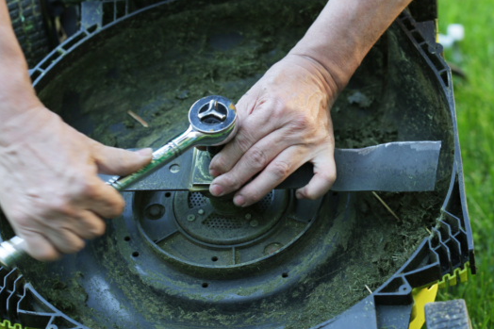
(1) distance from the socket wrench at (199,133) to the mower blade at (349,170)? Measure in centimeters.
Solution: 15.9 centimeters.
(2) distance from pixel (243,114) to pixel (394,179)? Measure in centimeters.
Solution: 15.8 centimeters.
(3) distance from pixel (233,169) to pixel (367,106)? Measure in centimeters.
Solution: 22.1 centimeters.
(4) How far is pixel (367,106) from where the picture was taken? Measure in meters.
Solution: 0.917 meters.
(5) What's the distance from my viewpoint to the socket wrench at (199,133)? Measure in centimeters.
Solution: 72.6 centimeters.
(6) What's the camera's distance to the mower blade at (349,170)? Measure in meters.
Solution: 0.788 meters.
